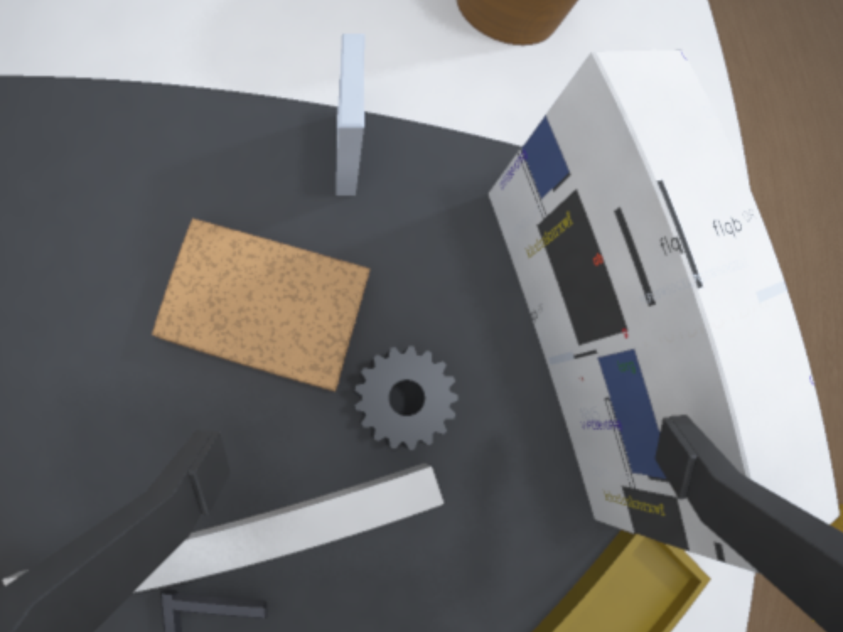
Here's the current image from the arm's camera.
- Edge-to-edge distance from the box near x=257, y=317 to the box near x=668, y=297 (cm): 5.7 centimetres
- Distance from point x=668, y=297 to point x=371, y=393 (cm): 9.7 centimetres
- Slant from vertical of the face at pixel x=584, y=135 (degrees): 0 deg
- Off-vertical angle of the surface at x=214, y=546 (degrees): 90 deg
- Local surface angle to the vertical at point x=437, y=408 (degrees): 90 deg
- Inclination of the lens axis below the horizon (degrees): 76 deg
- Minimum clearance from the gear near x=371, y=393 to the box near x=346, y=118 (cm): 6.3 centimetres
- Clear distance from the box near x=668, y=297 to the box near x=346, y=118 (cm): 5.4 centimetres
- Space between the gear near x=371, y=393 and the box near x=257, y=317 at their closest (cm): 0.6 centimetres
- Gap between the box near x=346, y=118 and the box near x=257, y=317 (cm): 2.8 centimetres
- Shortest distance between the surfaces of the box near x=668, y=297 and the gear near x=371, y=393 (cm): 4.2 centimetres
